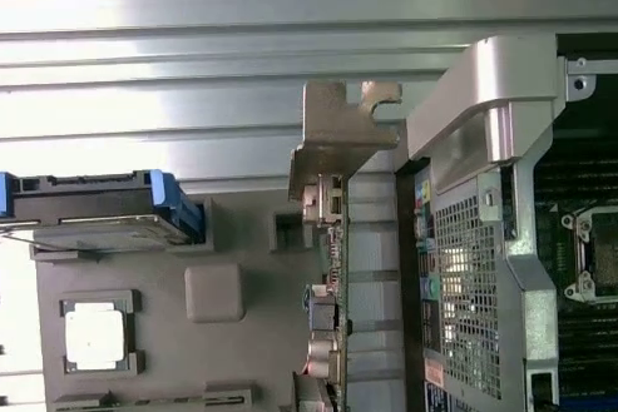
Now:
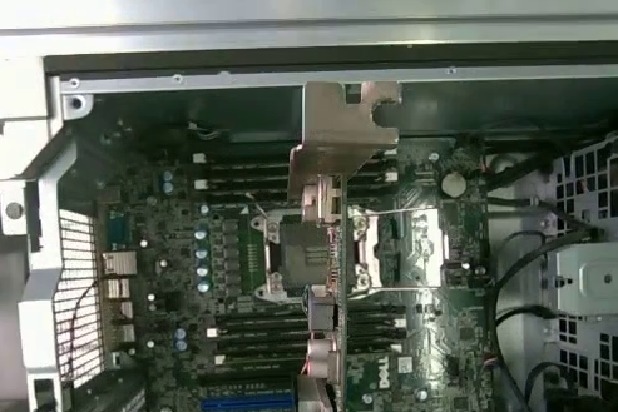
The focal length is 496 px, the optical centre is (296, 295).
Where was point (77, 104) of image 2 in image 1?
[578, 85]
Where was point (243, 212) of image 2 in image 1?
[553, 209]
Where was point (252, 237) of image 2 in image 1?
[561, 235]
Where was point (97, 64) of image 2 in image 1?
[607, 44]
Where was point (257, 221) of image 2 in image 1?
[567, 218]
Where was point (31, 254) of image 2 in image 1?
[505, 241]
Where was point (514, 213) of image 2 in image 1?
out of view
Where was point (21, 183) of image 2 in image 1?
[497, 168]
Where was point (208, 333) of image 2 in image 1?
hidden
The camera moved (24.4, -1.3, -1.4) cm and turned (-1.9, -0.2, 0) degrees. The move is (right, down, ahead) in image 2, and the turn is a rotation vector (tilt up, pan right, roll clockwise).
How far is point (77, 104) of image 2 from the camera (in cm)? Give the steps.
Match in image 1: (578, 85)
Lens distortion: small
With the camera's turn undone = (578, 85) rotated by (1.9, 0.2, 0) degrees = (584, 65)
Parallax in x = 584 − 77 = 507 px
Pixels from centre = 584 − 296 = 288 px
Depth = (focal length × move right − pixels from centre × move ahead) / parallax = (496 × 24.4 − 288 × (-1.4)) / 507 = (12102.4 − (-403.2)) / 507 = 12505.6 / 507 = 24.7 cm
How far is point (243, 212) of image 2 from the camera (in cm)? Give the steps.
Match in image 1: (553, 209)
Lens distortion: small
With the camera's turn undone = (553, 209) rotated by (1.9, 0.2, 0) degrees = (557, 192)
Parallax in x = 557 − 243 = 314 px
Pixels from centre = 557 − 296 = 261 px
Depth = (focal length × move right − pixels from centre × move ahead) / parallax = (496 × 24.4 − 261 × (-1.4)) / 314 = (12102.4 − (-365.4)) / 314 = 12467.8 / 314 = 39.7 cm
